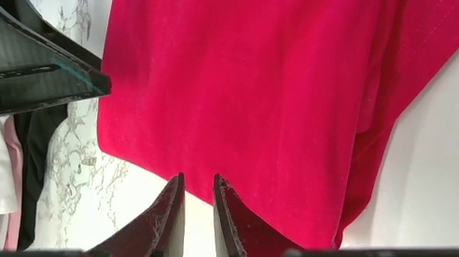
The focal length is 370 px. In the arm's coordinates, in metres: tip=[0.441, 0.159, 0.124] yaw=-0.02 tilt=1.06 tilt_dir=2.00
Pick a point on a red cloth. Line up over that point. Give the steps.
Red cloth: pixel (274, 36)
Where the gripper would land: (283, 174)
Error right in the image ≈ -0.002 m
Error up in the image ≈ 0.081 m
Image right, in the arm's axes = (cos(yaw), sin(yaw)) = (cos(-0.02), sin(-0.02)) = (1.000, -0.020)
Image up, in the arm's axes = (-sin(yaw), cos(yaw)) = (0.020, 1.000)
Move = error right × image right + error up × image up = -0.002 × (1.000, -0.020) + 0.081 × (0.020, 1.000) = (0.000, 0.081) m
New position = tip + move = (0.441, 0.159) + (0.000, 0.081) = (0.441, 0.240) m
Length of the move = √(0.000² + 0.081²) = 0.081 m
Lined up before moving (within 0.02 m)? 0.081 ≥ 0.02, so no
